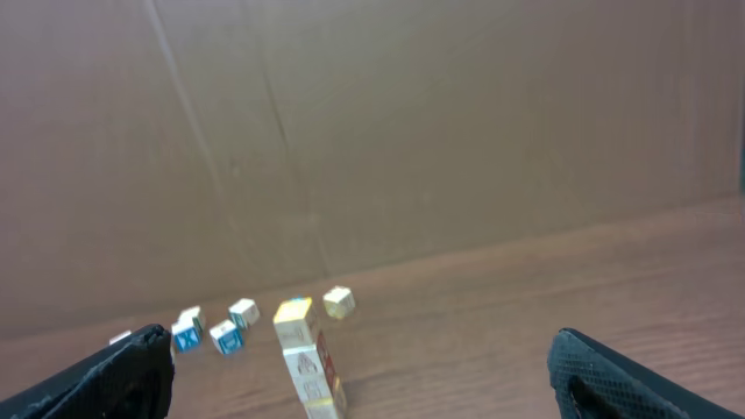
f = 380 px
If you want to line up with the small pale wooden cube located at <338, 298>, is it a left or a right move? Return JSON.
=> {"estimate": "left"}
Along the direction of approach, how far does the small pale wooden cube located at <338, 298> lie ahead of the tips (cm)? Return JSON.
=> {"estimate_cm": 34.7}
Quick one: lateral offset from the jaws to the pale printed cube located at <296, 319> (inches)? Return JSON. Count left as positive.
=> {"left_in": 2.5}
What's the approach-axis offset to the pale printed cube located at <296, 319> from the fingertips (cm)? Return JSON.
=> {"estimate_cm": 17.8}
